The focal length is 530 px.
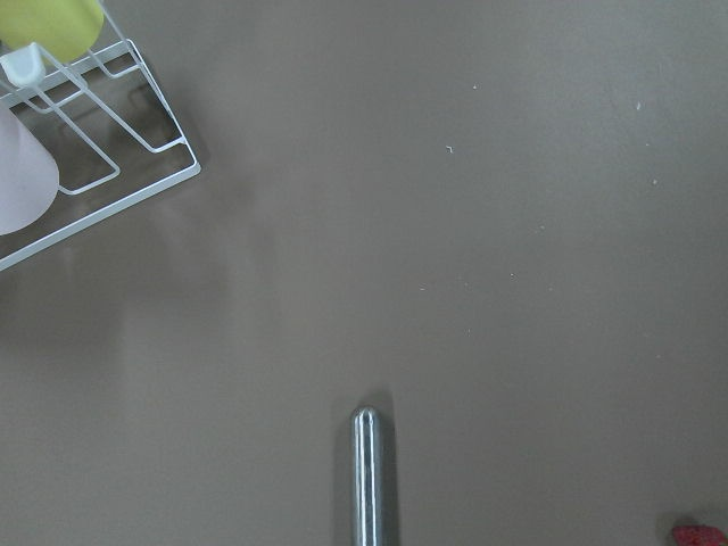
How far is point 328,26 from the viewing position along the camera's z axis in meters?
0.471

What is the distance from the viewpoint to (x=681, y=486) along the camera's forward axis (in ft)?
1.315

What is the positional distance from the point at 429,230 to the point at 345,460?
19.2 cm

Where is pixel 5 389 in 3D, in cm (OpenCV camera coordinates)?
(-26.9, 8.5, 39.4)

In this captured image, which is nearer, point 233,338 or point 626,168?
point 233,338

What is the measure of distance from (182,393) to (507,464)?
251 mm

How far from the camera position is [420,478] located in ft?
1.293

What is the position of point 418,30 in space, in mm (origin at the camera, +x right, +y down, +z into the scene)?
(48, -220, 474)

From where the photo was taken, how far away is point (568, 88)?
46.9 centimetres

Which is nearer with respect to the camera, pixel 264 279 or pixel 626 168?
pixel 264 279

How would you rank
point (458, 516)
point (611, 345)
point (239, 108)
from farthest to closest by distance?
point (239, 108)
point (611, 345)
point (458, 516)

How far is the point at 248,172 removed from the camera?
439 mm

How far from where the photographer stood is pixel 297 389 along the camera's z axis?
404mm

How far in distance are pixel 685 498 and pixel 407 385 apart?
22.7cm

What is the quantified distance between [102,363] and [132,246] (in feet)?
0.306

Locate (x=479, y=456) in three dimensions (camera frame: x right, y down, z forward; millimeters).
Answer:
(87, 136, 399)

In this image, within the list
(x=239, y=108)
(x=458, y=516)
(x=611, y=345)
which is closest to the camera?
(x=458, y=516)

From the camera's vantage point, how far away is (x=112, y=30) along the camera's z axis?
0.456 meters

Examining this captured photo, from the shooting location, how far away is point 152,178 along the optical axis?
1.417ft

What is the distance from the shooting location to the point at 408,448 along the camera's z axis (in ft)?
1.306

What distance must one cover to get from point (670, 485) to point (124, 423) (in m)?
0.414

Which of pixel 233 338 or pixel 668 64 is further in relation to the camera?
pixel 668 64

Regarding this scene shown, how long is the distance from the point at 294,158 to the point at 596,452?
0.334 meters
